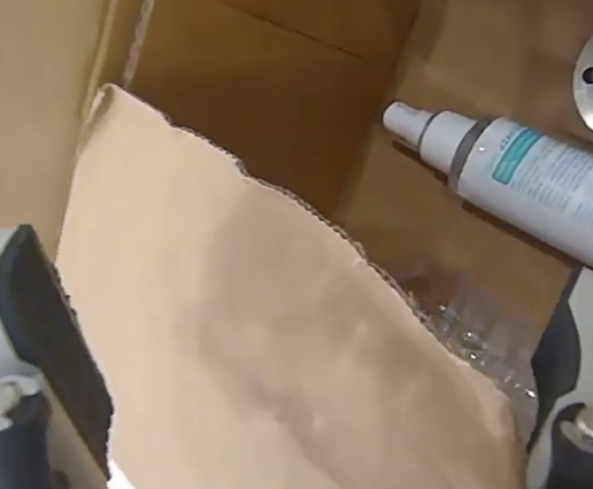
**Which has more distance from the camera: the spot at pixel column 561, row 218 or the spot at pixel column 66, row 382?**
spot at pixel column 561, row 218

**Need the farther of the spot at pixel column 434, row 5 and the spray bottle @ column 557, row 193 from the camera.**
spot at pixel column 434, row 5

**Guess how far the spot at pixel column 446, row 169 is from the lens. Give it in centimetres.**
24.3

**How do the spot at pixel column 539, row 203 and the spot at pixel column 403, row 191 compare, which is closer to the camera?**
spot at pixel column 539, row 203

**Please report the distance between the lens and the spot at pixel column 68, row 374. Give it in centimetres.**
10.3

